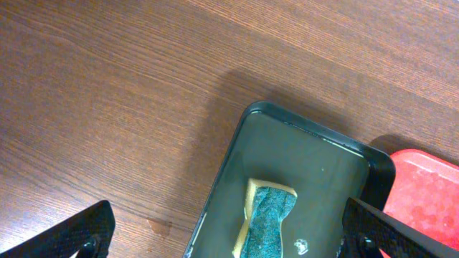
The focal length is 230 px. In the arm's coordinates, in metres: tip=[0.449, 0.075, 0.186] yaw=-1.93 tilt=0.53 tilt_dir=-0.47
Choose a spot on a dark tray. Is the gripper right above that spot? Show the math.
Dark tray: pixel (287, 151)
Going straight down, the gripper lands at: (219, 167)
Gap right in the image ≈ 0.086 m
Gap up in the image ≈ 0.021 m
Image right, in the arm's axes = (cos(yaw), sin(yaw)) = (cos(-1.93), sin(-1.93)) = (-0.352, -0.936)
Image up, in the arm's axes = (-sin(yaw), cos(yaw)) = (0.936, -0.352)
Move = gap right × image right + gap up × image up = 0.086 × (-0.352, -0.936) + 0.021 × (0.936, -0.352) = (-0.011, -0.088) m
New position = tip + move = (0.449, 0.075) + (-0.011, -0.088) = (0.438, -0.013) m
Distance to move = √((-0.011)² + (-0.088)²) = 0.089 m
Lined up (within 0.02 m)? 0.089 ≥ 0.02, so no
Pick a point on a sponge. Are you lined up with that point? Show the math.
Sponge: pixel (271, 197)
Going straight down, the gripper lands at: (219, 167)
Gap right in the image ≈ 0.058 m
Gap up in the image ≈ -0.030 m
Image right, in the arm's axes = (cos(yaw), sin(yaw)) = (cos(-1.93), sin(-1.93)) = (-0.352, -0.936)
Image up, in the arm's axes = (-sin(yaw), cos(yaw)) = (0.936, -0.352)
Move = gap right × image right + gap up × image up = 0.058 × (-0.352, -0.936) + (-0.030) × (0.936, -0.352) = (-0.048, -0.044) m
New position = tip + move = (0.449, 0.075) + (-0.048, -0.044) = (0.401, 0.031) m
Distance to move = √((-0.048)² + (-0.044)²) = 0.065 m
Lined up (within 0.02 m)? 0.065 ≥ 0.02, so no
